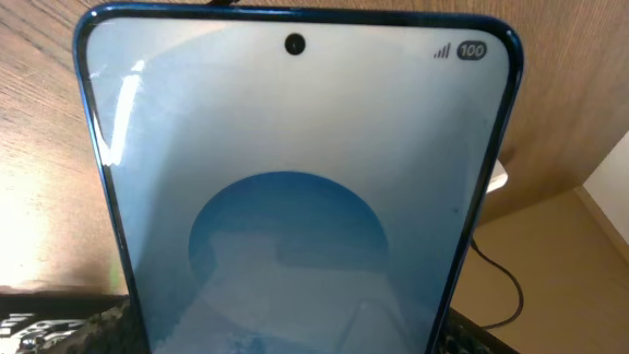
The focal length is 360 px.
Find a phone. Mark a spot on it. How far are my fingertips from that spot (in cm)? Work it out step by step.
Where the fingertips would meet: at (291, 322), depth ~ 9.5 cm
Phone: at (297, 126), depth ~ 6.6 cm
Forward = object depth - fingertip depth = 6.6 - 9.5 = -2.9 cm
Right of the fingertips ~ 0.2 cm
Down from the fingertips ~ -4.7 cm
Distance = sqrt(forward**2 + right**2 + down**2) = sqrt((-2.9)**2 + 0.2**2 + (-4.7)**2) = 5.5 cm
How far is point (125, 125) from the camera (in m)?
0.07
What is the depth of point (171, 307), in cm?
8.7
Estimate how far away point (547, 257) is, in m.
0.74
